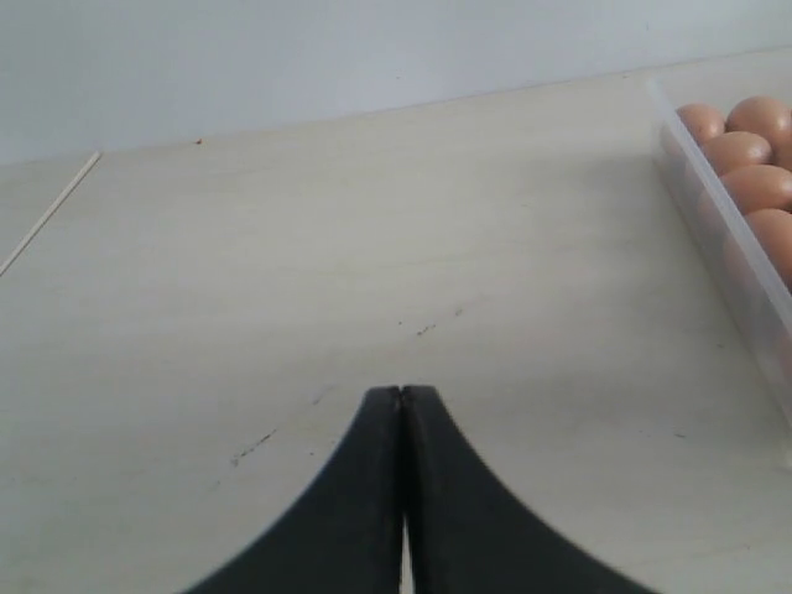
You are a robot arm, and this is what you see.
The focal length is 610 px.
<question>Calculate the gripper-frame translation, excluding approach, that aligns the gripper with the brown egg seen at column 730, row 151.</question>
<answer>right: 212 mm, up: 5 mm</answer>
<question>The brown egg seen at column 730, row 151: still ahead of the fingertips after they advance 120 mm in the direction they face? (Y/N)</question>
<answer>Y</answer>
